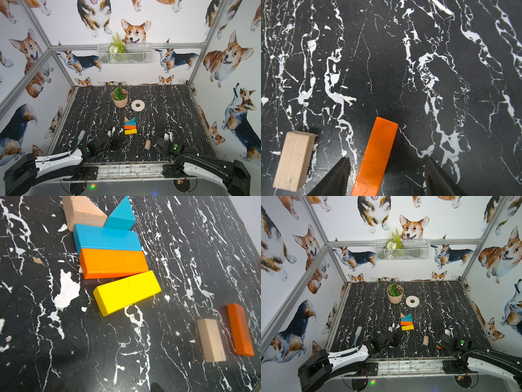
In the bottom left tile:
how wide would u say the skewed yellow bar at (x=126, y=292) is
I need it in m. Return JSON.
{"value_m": 0.030}
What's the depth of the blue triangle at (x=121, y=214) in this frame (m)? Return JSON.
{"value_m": 0.173}
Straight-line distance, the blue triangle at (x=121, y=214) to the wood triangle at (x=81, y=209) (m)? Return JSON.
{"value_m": 0.051}
